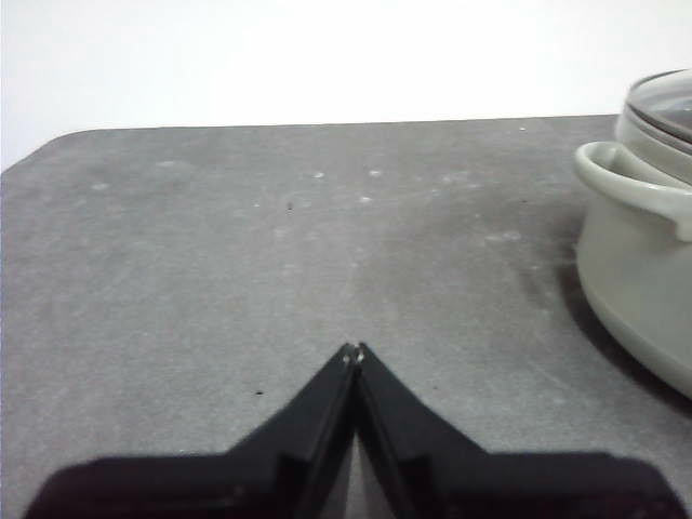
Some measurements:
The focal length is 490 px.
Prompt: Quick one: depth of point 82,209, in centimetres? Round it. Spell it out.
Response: fifty centimetres

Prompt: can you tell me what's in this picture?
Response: a mostly bare grey surface with part of a pale pot with a clear lid at the right edge, and dark gripper fingers at the bottom.

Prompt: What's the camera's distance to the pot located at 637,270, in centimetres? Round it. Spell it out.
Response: twenty-six centimetres

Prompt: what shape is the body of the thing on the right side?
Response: rounded, with curved sides

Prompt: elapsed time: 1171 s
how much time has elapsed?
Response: 1171 s

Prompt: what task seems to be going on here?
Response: can't really tell, the gripper isn't holding anything visible

